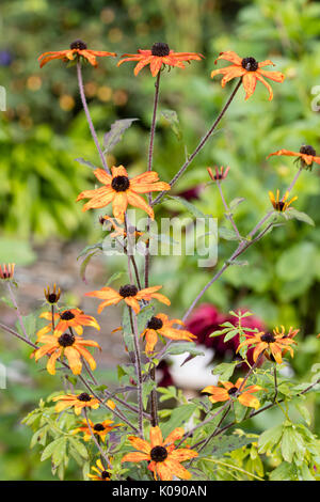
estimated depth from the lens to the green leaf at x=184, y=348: 24.0 in.
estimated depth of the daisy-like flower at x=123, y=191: 21.9 in.
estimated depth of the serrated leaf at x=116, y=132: 24.9 in.
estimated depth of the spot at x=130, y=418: 25.0 in.
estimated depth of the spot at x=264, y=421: 44.6 in.
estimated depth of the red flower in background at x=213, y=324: 32.7 in.
